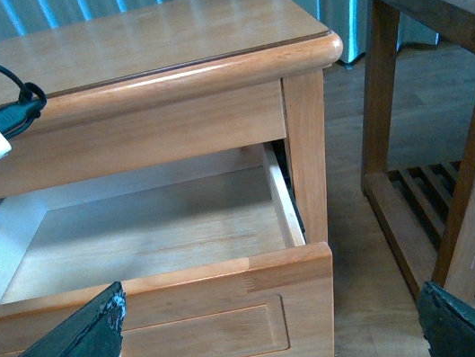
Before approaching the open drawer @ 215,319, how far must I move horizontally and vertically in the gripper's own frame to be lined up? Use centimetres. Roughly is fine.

left by 2 / down by 14

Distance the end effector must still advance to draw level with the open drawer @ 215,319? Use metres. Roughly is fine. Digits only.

0.12

